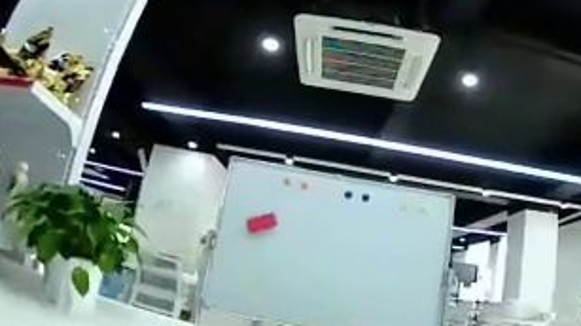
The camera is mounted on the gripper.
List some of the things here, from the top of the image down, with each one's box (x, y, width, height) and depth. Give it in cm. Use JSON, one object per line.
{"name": "white ceiling air conditioner", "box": [293, 13, 148, 87], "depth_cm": 275.0}
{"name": "green potted plant", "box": [6, 184, 132, 127], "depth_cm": 74.2}
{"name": "white office chair", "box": [129, 250, 56, 68], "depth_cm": 333.7}

